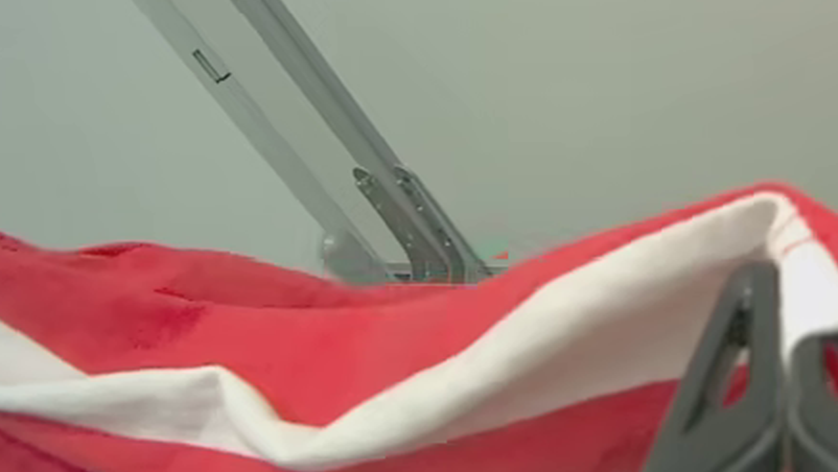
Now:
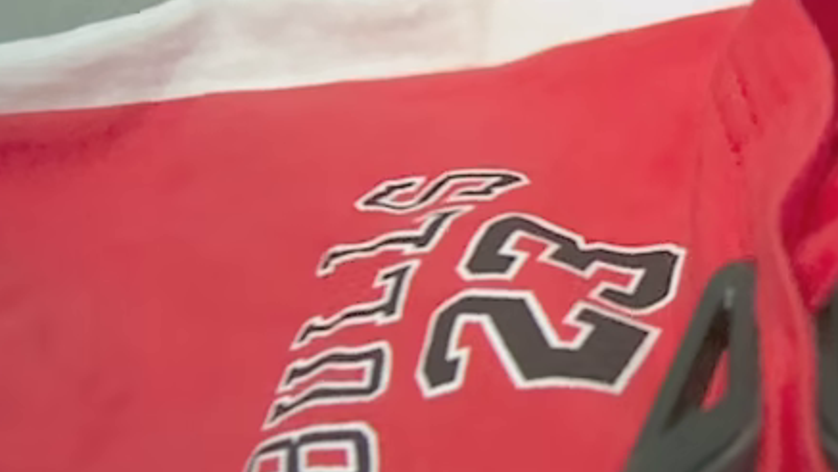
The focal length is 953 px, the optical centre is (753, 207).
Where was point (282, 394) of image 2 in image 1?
out of view
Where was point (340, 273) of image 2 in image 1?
out of view
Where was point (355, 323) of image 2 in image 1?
out of view
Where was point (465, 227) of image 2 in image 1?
out of view
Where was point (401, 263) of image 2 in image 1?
out of view
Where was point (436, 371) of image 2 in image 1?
out of view
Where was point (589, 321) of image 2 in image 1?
out of view
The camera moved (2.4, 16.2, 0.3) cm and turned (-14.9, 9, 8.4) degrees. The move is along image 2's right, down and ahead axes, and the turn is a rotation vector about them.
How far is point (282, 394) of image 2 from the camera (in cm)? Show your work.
In image 1: out of view, so can't triangulate
Depth ≈ 14.7 cm
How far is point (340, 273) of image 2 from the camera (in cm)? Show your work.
In image 1: out of view, so can't triangulate
Depth ≈ 16.0 cm
